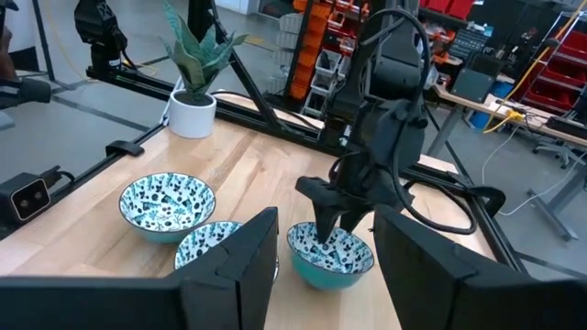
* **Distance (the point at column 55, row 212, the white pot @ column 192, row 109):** 1.0 ft
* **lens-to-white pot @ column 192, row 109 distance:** 2.0 ft
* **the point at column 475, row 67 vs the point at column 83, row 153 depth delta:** 1.1 ft
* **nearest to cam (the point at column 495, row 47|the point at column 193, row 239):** The point at column 193, row 239
